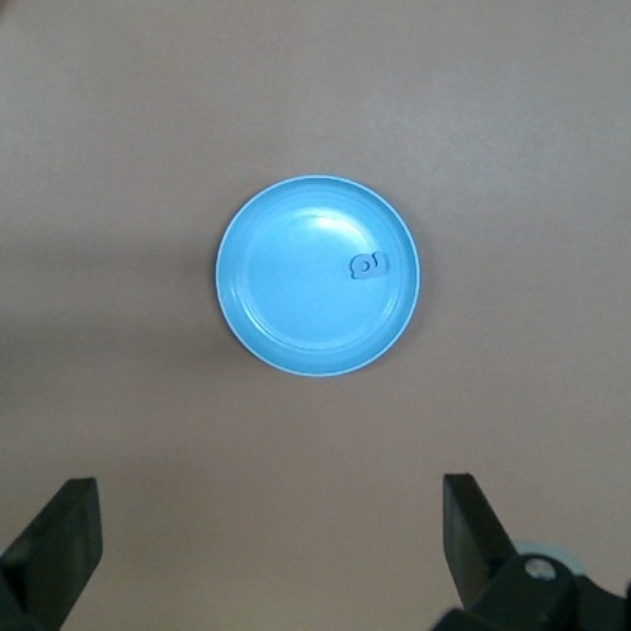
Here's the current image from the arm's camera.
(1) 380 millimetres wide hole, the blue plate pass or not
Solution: yep
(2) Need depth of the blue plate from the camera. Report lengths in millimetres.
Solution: 581 millimetres
